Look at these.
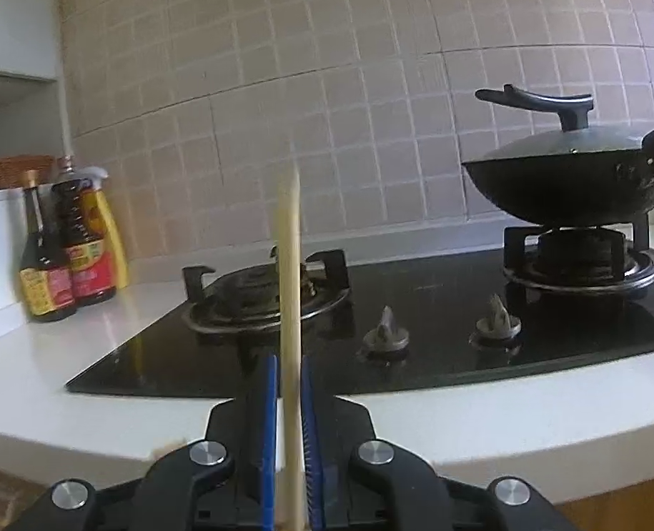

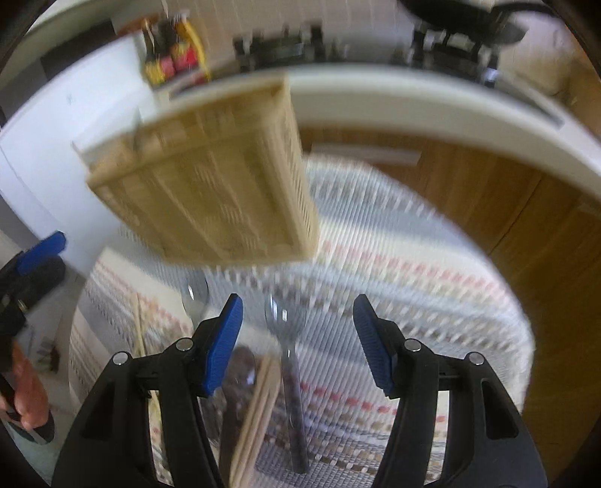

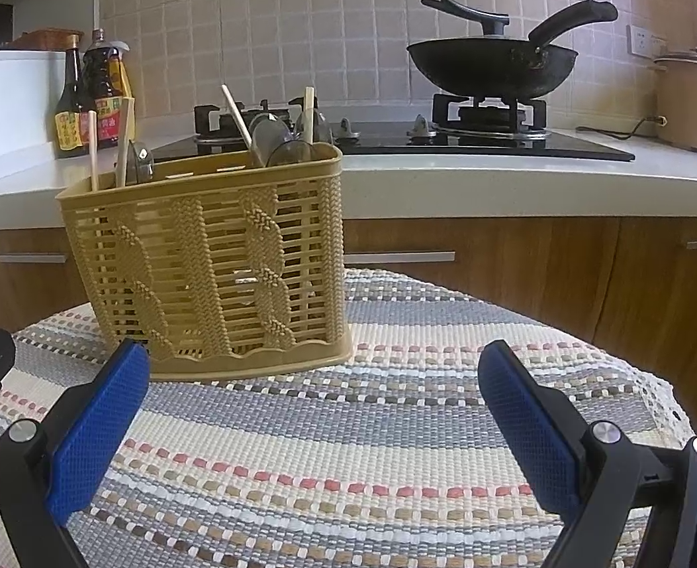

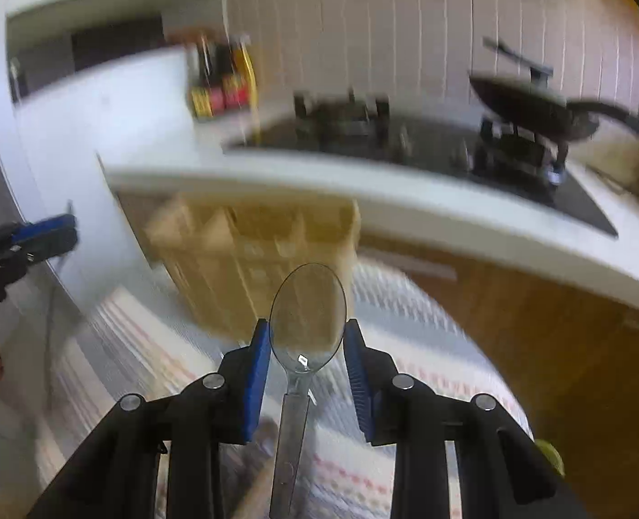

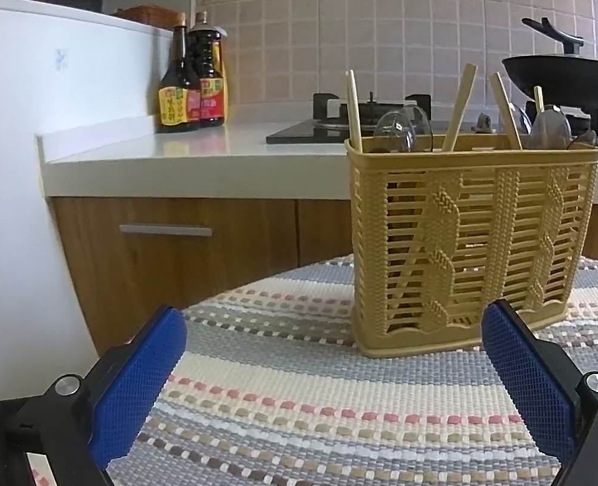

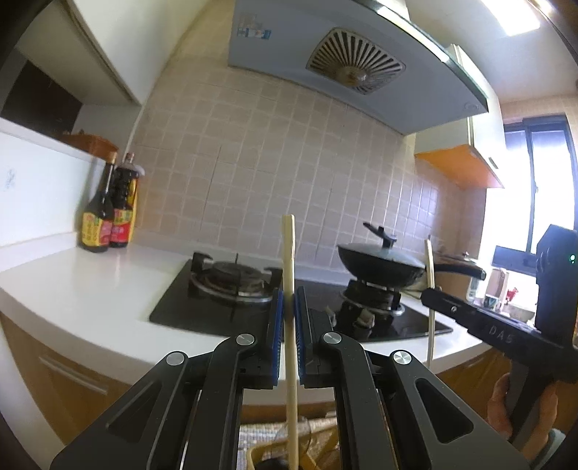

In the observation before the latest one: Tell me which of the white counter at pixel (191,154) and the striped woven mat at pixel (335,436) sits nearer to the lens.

the striped woven mat

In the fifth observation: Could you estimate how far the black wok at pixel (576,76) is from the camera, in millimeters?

466 millimeters

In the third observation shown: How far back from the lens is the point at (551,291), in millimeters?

463 millimeters

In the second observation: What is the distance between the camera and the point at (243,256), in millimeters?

212 millimeters

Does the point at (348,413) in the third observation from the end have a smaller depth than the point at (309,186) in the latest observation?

yes

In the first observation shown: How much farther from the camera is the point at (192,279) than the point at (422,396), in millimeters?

286 millimeters

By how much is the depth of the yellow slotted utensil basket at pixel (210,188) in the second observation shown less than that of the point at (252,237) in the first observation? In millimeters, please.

711 millimeters

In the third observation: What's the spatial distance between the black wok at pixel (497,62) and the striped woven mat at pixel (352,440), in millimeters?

549 millimeters

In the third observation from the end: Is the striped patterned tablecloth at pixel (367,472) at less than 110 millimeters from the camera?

no

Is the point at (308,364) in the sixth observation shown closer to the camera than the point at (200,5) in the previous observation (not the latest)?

yes

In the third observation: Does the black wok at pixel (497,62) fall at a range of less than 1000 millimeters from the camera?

yes

